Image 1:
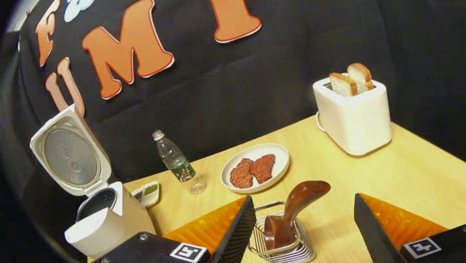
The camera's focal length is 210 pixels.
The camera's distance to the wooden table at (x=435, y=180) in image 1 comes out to 21.4 cm.
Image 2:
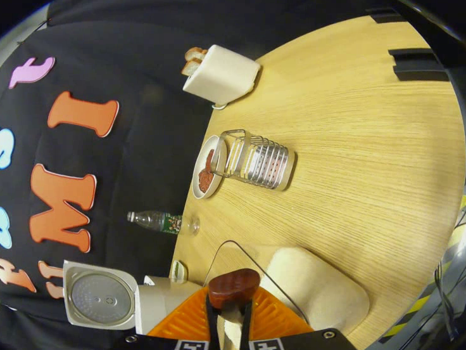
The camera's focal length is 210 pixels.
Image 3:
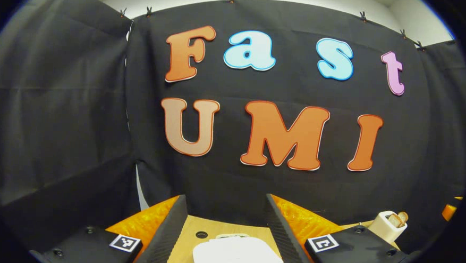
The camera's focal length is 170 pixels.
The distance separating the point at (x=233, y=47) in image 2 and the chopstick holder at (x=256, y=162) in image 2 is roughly 75.4 cm.
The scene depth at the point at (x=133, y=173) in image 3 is 82.7 cm.
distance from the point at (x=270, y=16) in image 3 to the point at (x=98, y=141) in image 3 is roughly 101.2 cm
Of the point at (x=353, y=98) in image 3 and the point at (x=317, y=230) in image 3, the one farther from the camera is the point at (x=353, y=98) in image 3.
